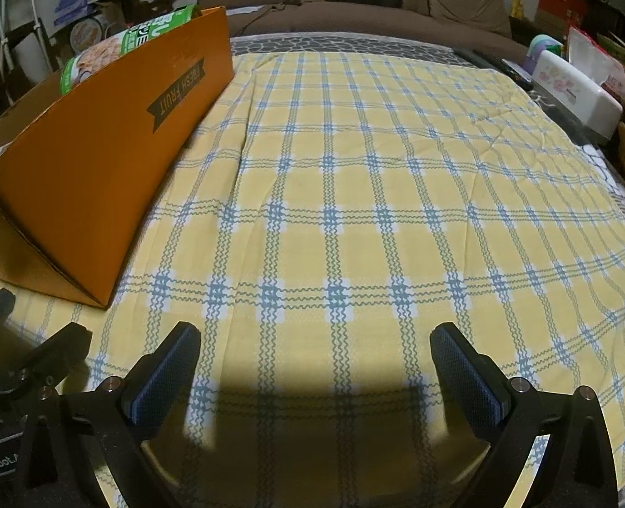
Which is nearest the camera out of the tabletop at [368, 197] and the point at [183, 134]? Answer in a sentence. Comparing how far the tabletop at [368, 197] and the point at [183, 134] are from the camera, the nearer is the tabletop at [368, 197].
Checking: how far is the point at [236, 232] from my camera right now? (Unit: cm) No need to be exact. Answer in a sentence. The point at [236, 232] lies at roughly 13 cm from the camera.
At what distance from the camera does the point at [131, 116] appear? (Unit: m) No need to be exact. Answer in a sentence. Measured from the camera, the point at [131, 116] is 0.11 m away.
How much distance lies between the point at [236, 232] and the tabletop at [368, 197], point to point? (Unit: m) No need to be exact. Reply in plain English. Straight-line distance, the point at [236, 232] to the tabletop at [368, 197]: 0.07 m.
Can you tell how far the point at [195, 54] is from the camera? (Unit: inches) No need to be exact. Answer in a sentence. Measured from the camera, the point at [195, 54] is 6 in away.
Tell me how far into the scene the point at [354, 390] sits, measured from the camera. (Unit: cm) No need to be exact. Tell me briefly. The point at [354, 390] is at a depth of 9 cm.
